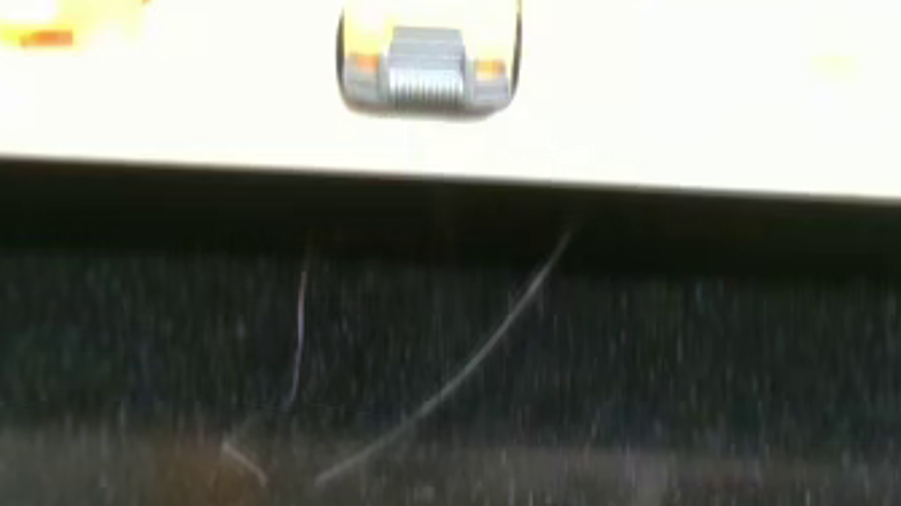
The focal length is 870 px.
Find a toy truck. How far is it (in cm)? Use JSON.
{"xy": [426, 47], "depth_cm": 27.5}
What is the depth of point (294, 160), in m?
0.297
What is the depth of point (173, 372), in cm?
34.4
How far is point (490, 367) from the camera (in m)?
0.352
